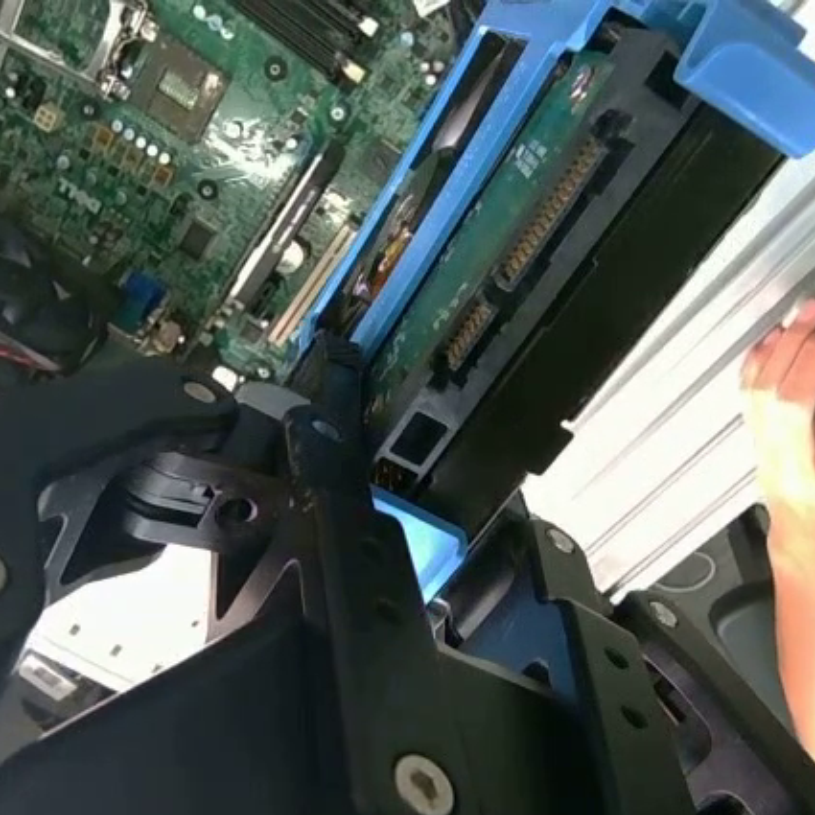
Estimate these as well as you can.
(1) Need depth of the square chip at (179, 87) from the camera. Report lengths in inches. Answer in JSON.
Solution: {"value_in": 15.7}
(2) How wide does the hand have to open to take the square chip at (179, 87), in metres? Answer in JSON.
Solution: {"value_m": 0.043}
